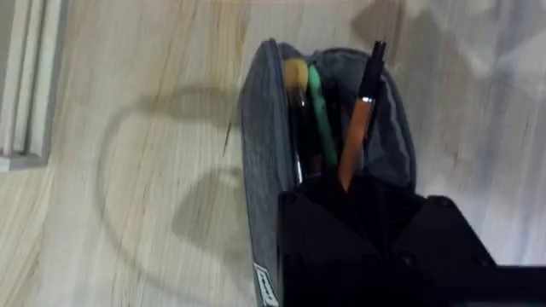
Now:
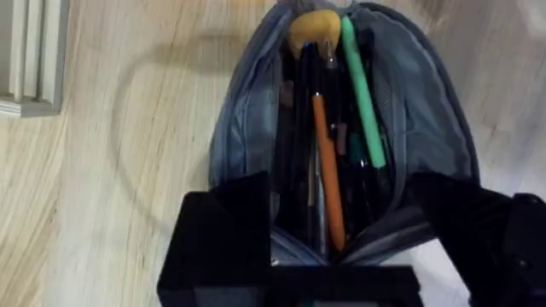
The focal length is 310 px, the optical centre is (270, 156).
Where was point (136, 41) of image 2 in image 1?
[122, 95]
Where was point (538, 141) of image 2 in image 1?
[496, 167]
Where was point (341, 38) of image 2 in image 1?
[309, 85]
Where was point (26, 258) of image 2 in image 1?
out of view
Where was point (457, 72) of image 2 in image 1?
[416, 109]
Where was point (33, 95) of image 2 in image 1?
[22, 149]
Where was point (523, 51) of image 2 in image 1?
[470, 89]
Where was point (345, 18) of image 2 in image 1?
[311, 66]
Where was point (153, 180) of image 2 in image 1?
[138, 226]
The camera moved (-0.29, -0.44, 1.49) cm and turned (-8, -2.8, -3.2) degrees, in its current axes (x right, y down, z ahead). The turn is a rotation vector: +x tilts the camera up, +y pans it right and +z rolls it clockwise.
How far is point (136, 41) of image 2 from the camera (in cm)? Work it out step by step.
In image 1: (122, 95)
Lens distortion: small
Corrected for the turn = (122, 95) rotated by (8, 2.8, 3.2) degrees = (140, 42)
Disparity in x = 140 - 136 = 4 px, too small to triangulate
Depth by eye: about 24.5 cm
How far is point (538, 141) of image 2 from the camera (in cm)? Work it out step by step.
In image 1: (496, 167)
Lens distortion: small
Corrected for the turn = (496, 167) rotated by (8, 2.8, 3.2) degrees = (521, 137)
Disparity in x = 521 - 538 = -17 px
Pixels from centre = 521 - 270 = 251 px
Depth = (focal length * move right - pixels from centre * move ahead) / disparity = (310 * (-0.29) - 251 * 1.49) / (-17) = (-89.9 - 373.99) / (-17) = -463.89 / (-17) = 27.3 cm
